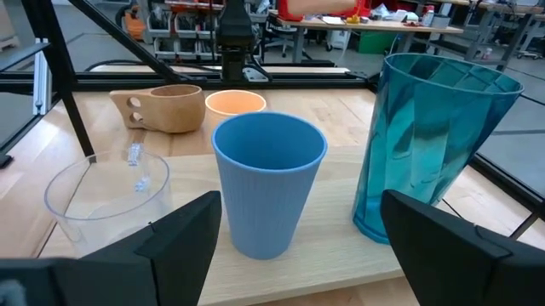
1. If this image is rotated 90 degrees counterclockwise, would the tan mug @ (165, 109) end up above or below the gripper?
Below.
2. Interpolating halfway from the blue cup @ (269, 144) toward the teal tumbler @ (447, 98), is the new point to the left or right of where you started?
Right.
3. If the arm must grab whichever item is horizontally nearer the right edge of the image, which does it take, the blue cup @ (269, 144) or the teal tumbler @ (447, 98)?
The teal tumbler.
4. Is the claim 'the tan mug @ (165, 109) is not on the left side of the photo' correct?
No.
